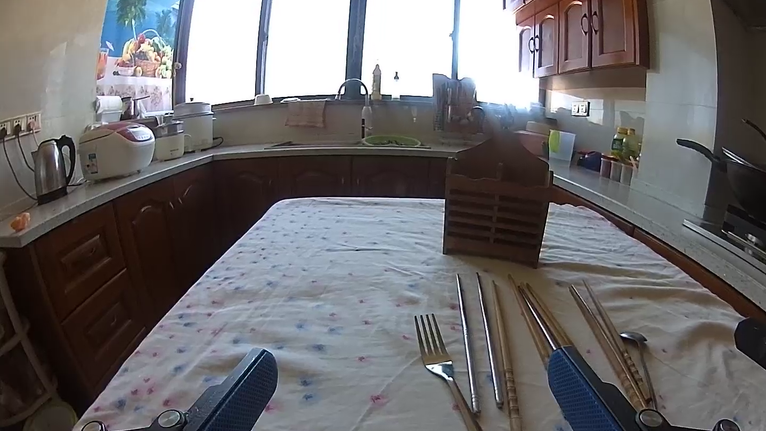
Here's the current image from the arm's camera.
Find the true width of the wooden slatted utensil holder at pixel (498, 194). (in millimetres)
143

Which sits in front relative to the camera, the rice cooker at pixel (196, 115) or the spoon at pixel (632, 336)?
spoon

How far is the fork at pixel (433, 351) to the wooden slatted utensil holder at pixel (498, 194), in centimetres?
24.6

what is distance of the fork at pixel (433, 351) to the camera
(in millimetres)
275

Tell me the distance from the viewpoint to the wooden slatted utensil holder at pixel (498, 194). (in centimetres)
42.8

